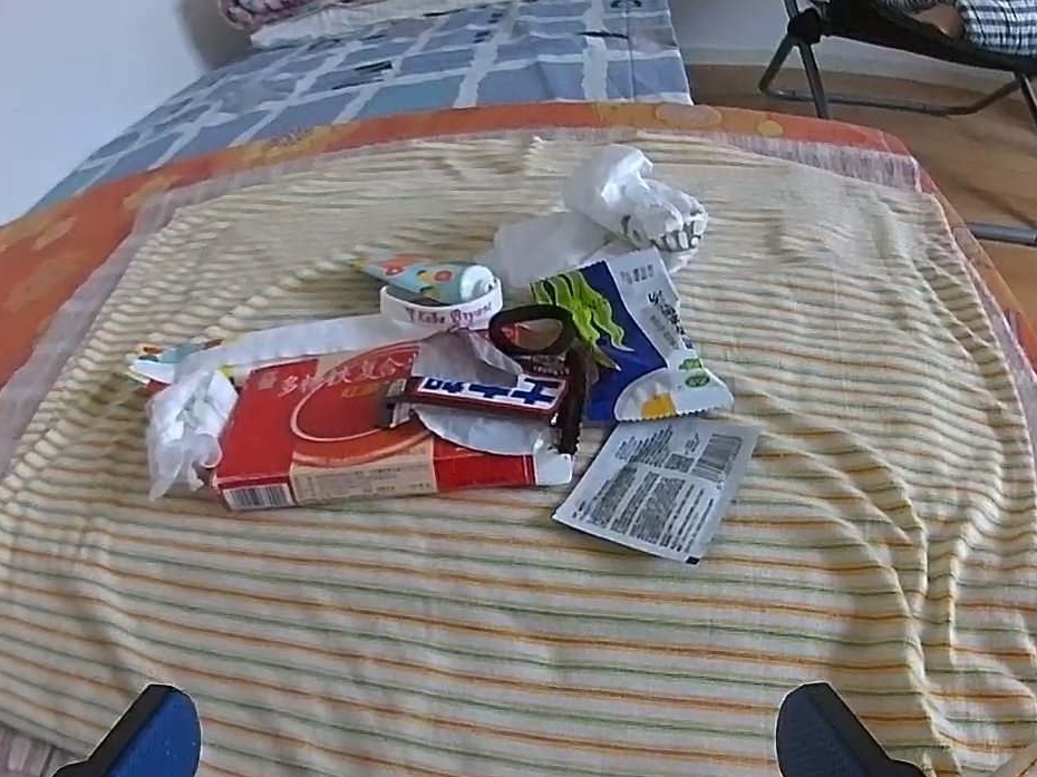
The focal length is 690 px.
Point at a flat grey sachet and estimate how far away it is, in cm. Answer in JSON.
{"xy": [659, 484], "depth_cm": 26.1}
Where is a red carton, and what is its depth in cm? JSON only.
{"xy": [369, 445], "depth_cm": 27.2}
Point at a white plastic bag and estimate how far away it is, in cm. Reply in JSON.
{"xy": [632, 194], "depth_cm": 31.6}
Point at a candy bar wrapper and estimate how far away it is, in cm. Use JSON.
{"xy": [491, 394], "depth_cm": 26.3}
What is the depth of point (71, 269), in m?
0.543
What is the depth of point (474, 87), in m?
0.702
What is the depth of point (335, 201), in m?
0.456
